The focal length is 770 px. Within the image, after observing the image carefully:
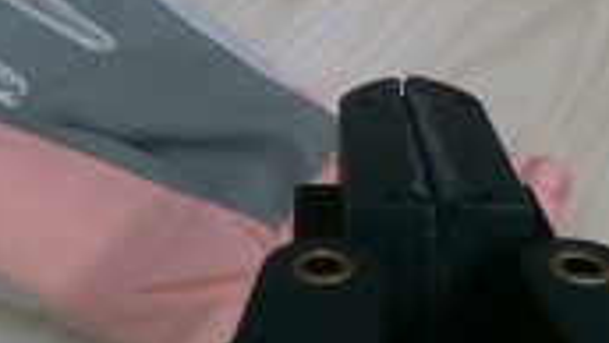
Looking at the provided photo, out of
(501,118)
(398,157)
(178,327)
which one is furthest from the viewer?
(501,118)

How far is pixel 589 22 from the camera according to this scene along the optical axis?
0.268 metres

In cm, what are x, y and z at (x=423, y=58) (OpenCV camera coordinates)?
(4.1, -3.9, 25.9)

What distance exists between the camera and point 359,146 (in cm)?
9.4

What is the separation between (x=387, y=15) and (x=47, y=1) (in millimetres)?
112

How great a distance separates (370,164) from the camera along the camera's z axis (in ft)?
0.295

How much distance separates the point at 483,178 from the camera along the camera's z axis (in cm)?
8.6

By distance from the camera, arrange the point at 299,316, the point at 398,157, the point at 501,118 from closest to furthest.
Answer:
the point at 299,316, the point at 398,157, the point at 501,118

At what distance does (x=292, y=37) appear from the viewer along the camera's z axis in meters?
0.259

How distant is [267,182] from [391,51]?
0.086 meters

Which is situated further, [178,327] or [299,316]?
[178,327]

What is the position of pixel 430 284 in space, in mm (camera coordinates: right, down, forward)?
(13, 12, 82)

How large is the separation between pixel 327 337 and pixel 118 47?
0.572 ft

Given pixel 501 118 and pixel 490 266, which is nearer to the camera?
pixel 490 266

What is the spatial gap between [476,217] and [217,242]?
110 millimetres

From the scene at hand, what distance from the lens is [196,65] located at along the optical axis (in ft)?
0.707

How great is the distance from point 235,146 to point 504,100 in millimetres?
102

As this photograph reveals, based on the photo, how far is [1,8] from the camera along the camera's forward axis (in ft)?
0.750

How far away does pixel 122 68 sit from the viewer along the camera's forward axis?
21.2cm

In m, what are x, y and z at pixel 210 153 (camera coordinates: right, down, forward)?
(-0.024, -0.005, 0.199)

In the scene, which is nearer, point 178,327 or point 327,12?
point 178,327

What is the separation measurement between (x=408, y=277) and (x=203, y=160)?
0.123m

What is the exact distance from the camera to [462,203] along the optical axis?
0.081 m
